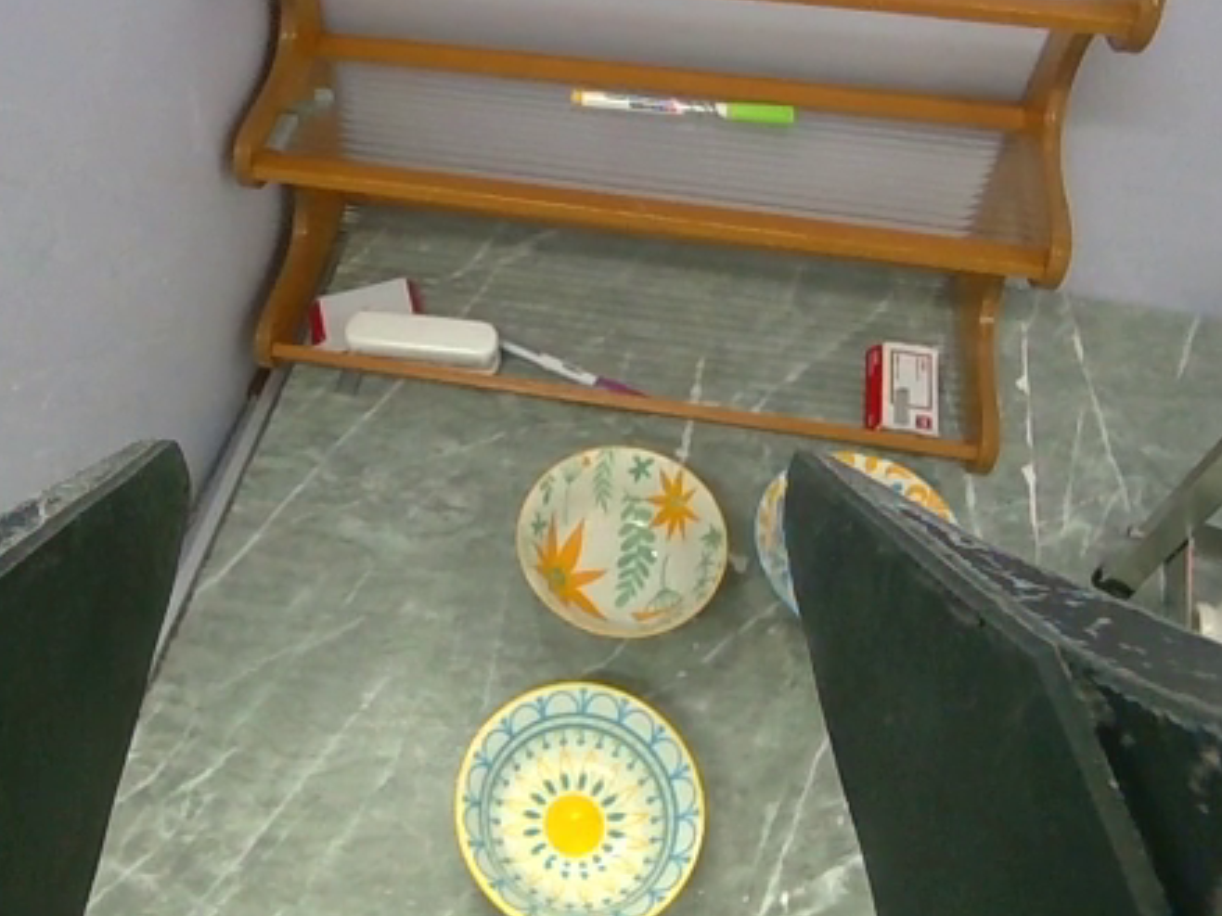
> Is the breadth of the small red box @ (x=897, y=371) smaller than 10 centimetres?
Options: No | Yes
Yes
